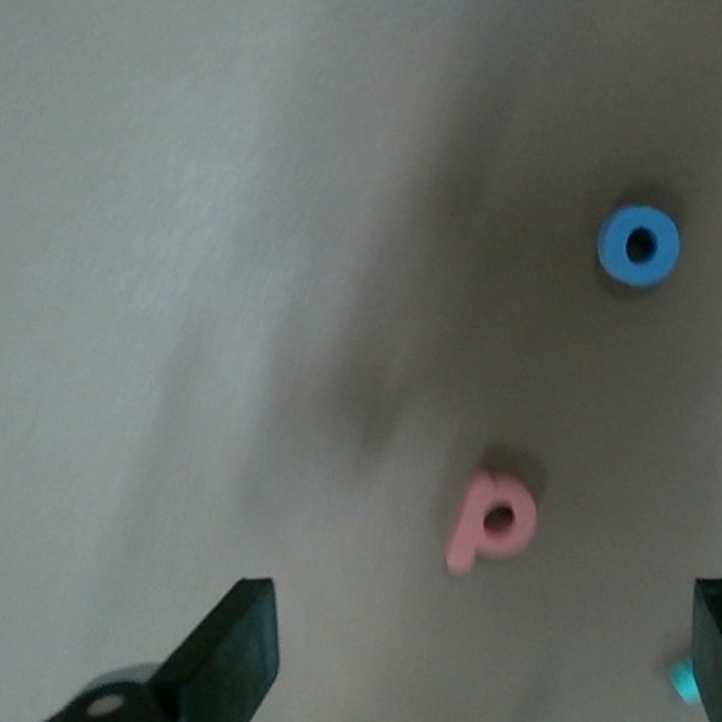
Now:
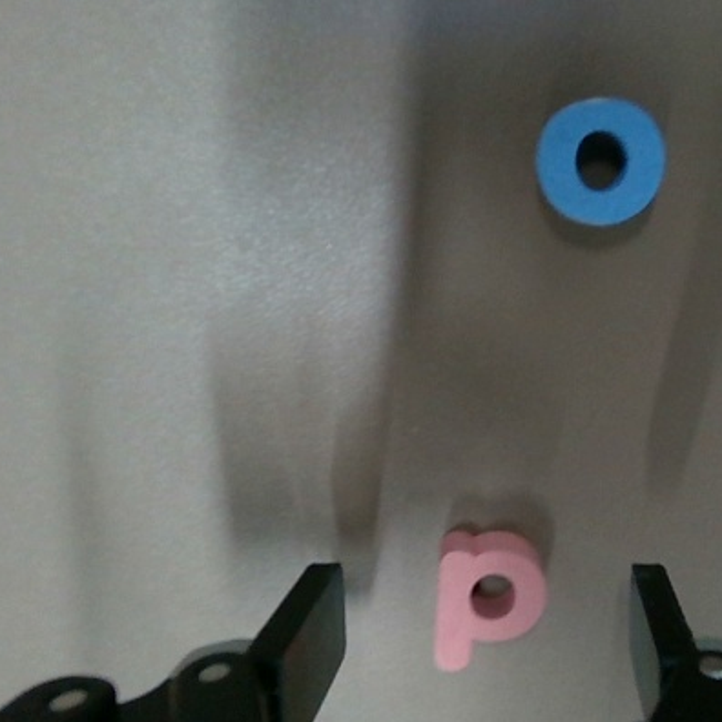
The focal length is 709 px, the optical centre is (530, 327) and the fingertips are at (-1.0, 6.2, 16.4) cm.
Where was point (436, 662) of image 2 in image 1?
[448, 565]
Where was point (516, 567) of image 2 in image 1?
[519, 505]
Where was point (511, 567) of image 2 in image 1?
[517, 502]
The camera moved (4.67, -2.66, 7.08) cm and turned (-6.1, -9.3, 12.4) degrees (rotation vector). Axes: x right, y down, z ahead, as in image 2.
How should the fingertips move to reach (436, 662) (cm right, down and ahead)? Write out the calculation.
Same point in image 1: (448, 565)
Lens distortion: small
Without the rotation = (448, 565) rotated by (6.1, 9.3, -12.4) degrees = (607, 483)
Disparity in y = 483 - 662 = -179 px
Pixels from centre = 483 - 327 = 156 px
Depth = (focal length × move down - pixels from centre × move ahead) / disparity = (709 × (-2.66) - 156 × 7.08) / (-179) = (-1885.94 - 1104.48) / (-179) = -2990.42 / (-179) = 16.7 cm
Right of the camera = (x - centre x) × depth / focal length = (436 - 530) × 16.7 / 709 = -2.2 cm
Down from the camera = (y - centre y) × depth / focal length = (662 - 327) × 16.7 / 709 = 7.9 cm
From the fingertips = (right, down, depth) - fingertips = (-2.2, 7.9, 16.7) - (-1.0, 6.2, 16.4) = (-1.2, 1.7, 0.3) cm
Between the fingers? maybe
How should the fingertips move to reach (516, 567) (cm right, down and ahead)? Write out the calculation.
Same point in image 1: (519, 505)
Lens distortion: small
Without the rotation = (519, 505) rotated by (6.1, 9.3, -12.4) degrees = (663, 415)
Disparity in y = 415 - 567 = -152 px
Pixels from centre = 415 - 327 = 88 px
Depth = (focal length × move down - pixels from centre × move ahead) / disparity = (709 × (-2.66) - 88 × 7.08) / (-152) = (-1885.94 - 623.04) / (-152) = -2508.98 / (-152) = 16.5 cm
Right of the camera = (x - centre x) × depth / focal length = (516 - 530) × 16.5 / 709 = -0.3 cm
Down from the camera = (y - centre y) × depth / focal length = (567 - 327) × 16.5 / 709 = 5.6 cm
From the fingertips = (right, down, depth) - fingertips = (-0.3, 5.6, 16.5) - (-1.0, 6.2, 16.4) = (0.7, -0.6, 0.1) cm
Between the fingers? yes
